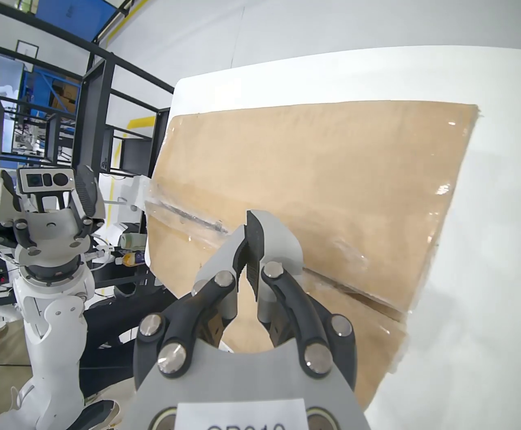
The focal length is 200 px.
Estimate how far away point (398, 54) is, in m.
0.247
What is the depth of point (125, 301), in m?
0.853
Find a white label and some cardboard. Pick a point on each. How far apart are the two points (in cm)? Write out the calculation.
White label: at (274, 414), depth ≈ 4.9 cm
Cardboard: at (360, 179), depth ≈ 12.7 cm
Offset across the image ≈ 9.8 cm
Depth offset = 12.7 - 4.9 = 7.8 cm
Total distance = √(offset across the image² + depth offset²) = √(9.8² + 7.8²) = 12.5 cm
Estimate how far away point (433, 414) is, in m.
0.208
